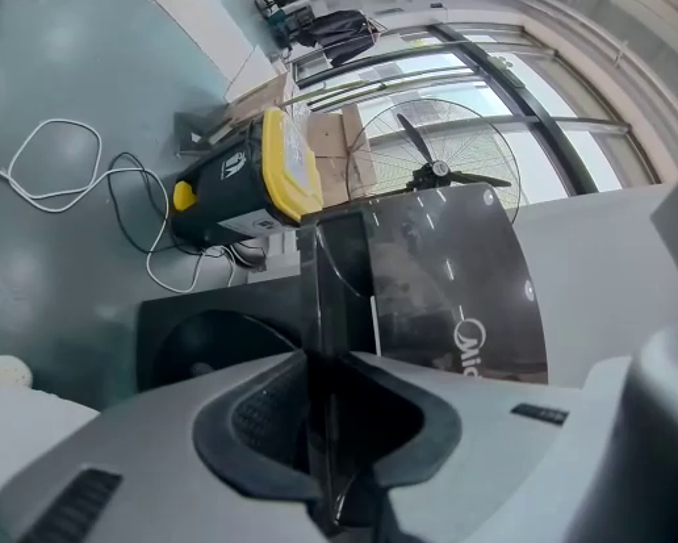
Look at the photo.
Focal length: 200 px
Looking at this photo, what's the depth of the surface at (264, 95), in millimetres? 821
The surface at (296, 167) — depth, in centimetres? 56.1
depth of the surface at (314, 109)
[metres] 1.873
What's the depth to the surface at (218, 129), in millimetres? 719
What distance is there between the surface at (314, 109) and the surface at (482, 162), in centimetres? 185.1
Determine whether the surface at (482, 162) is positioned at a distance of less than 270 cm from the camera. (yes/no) yes
